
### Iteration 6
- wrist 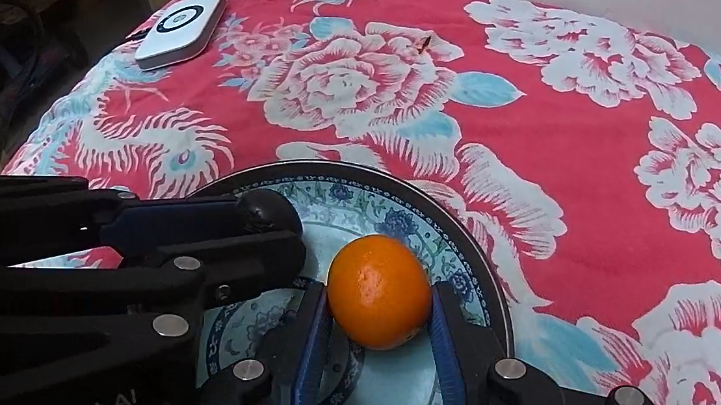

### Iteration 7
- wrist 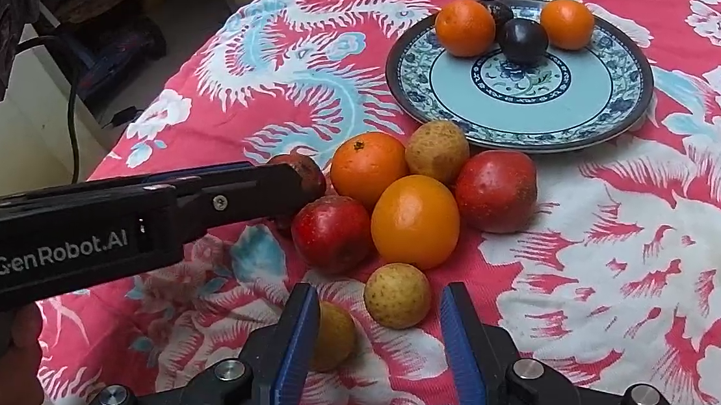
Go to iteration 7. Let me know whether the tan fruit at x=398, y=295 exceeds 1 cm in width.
yep
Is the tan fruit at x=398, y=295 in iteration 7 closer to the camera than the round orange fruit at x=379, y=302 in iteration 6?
nope
